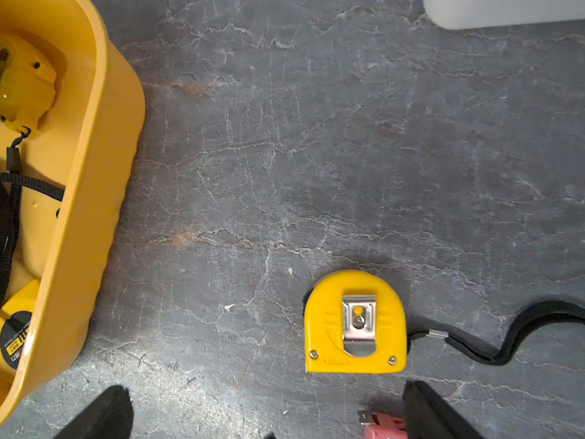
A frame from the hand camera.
d(pixel (x=506, y=263), the loose yellow tape measure at pixel (x=354, y=322)) ... 0.102 meters
depth to pixel (x=515, y=4) ... 0.191 meters
real distance pixel (x=515, y=4) to pixel (x=401, y=326) ... 0.178 meters
the loose yellow tape measure at pixel (x=354, y=322) depth from viewpoint ... 0.183 meters
depth at pixel (x=401, y=326) ... 0.185 meters
viewer distance to pixel (x=97, y=299) ... 0.218 meters
